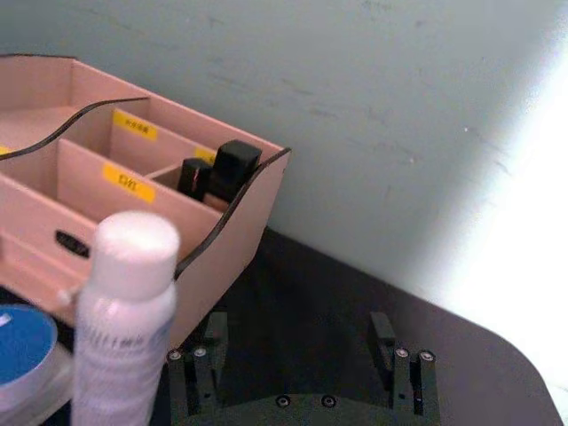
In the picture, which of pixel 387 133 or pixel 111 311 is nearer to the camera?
pixel 111 311

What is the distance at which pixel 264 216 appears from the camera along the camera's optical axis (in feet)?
1.186

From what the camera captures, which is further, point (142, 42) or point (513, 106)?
point (142, 42)

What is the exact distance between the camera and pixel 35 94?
1.209ft

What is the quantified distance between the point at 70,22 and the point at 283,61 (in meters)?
0.312

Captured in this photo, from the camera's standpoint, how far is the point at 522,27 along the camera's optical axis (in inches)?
13.10

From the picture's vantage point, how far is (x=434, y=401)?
0.383ft

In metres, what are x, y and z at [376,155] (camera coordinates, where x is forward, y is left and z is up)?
(0.417, -0.113, 0.069)

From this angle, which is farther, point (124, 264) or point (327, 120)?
point (327, 120)

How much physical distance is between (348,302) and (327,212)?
12.3 centimetres

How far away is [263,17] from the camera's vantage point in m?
0.399

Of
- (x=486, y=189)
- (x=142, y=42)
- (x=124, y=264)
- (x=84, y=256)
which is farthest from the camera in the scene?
(x=142, y=42)

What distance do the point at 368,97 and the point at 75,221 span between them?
1.046 feet

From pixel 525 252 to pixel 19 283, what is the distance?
0.510m

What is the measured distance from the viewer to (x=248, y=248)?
0.358m

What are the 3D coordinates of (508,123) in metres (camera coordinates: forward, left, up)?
(0.364, -0.239, 0.094)

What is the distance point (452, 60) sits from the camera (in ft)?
1.178

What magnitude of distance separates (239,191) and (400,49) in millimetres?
243

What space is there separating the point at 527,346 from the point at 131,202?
1.639ft

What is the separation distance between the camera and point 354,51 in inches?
15.07

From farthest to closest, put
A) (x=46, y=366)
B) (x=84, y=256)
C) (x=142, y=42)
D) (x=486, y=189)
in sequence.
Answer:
1. (x=142, y=42)
2. (x=486, y=189)
3. (x=84, y=256)
4. (x=46, y=366)

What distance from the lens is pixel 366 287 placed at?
431 millimetres

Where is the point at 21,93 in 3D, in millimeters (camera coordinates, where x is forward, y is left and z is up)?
(355, 267, 123)
